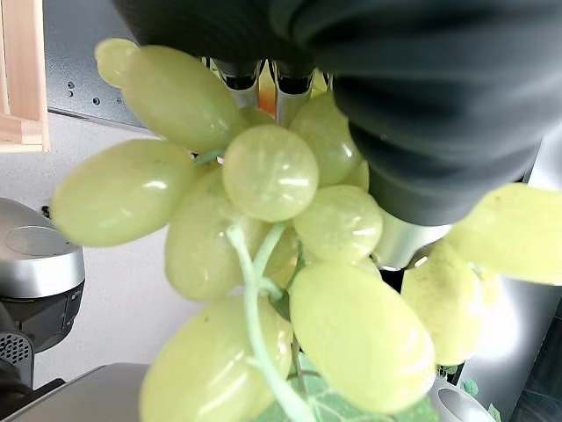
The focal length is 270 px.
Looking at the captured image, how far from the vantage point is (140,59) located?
73 millimetres

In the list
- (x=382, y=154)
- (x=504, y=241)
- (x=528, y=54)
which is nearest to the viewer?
(x=528, y=54)

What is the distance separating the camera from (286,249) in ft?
0.286

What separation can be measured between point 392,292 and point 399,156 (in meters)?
0.039

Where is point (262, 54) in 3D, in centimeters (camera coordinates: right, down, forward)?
(-0.6, -4.4, 7.1)

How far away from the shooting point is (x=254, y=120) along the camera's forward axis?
0.103m

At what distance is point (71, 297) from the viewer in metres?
0.317

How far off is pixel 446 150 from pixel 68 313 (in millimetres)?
402

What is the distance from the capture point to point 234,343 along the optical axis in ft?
0.250

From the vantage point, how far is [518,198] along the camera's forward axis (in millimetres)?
93

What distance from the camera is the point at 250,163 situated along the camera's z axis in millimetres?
67

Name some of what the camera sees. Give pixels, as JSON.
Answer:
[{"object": "grapes", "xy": [271, 176]}]

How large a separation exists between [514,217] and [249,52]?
97 millimetres

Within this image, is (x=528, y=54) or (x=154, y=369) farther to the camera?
(x=154, y=369)

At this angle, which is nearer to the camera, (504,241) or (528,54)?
(528,54)

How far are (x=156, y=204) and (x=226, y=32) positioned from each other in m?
0.046

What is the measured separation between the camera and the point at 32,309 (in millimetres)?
279

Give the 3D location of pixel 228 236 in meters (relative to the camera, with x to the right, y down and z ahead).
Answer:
(-0.016, 0.003, 0.075)
